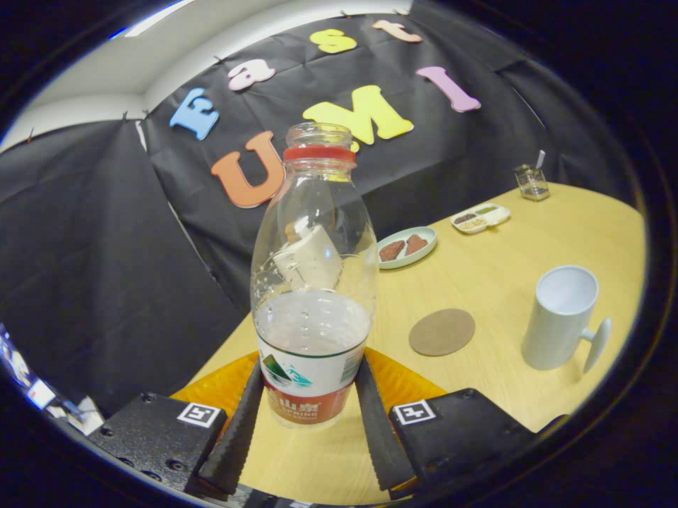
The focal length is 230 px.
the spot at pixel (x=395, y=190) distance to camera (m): 0.741
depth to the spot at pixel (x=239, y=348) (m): 0.465
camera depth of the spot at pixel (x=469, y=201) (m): 0.735
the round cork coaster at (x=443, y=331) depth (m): 0.295
